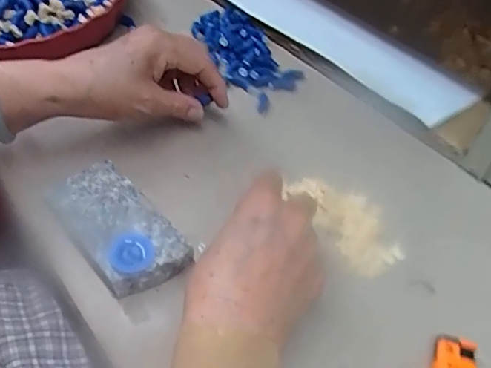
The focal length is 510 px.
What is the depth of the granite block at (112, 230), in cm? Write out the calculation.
Endpoints: (76, 172), (162, 284)
True size ≈ 10.4 cm
Size in pixels = √((162 − 76)² + (284 − 172)²) = 141 px
Depth = focal length × true size ÷ size in pixels = 510 × 10.4 ÷ 141 = 37.6 cm
